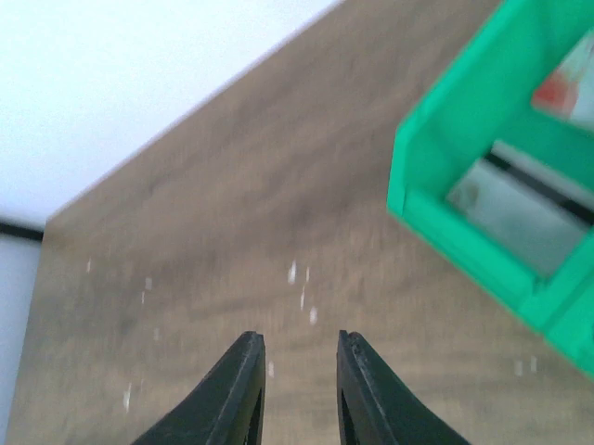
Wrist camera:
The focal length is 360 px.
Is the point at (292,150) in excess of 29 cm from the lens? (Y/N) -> Y
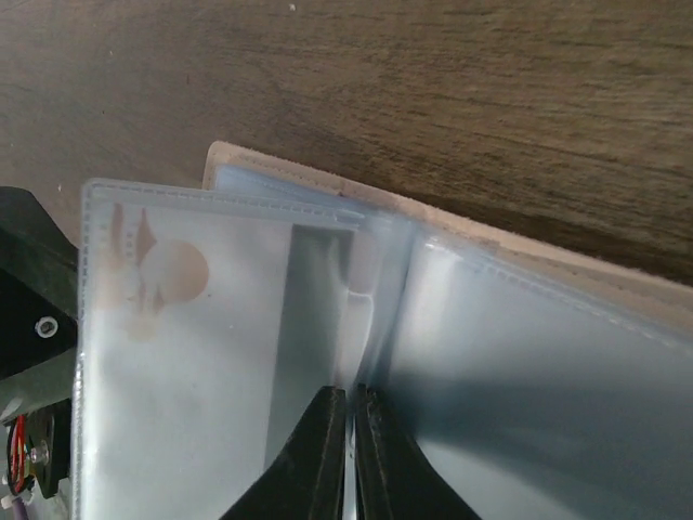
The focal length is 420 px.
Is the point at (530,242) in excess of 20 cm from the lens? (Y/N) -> N
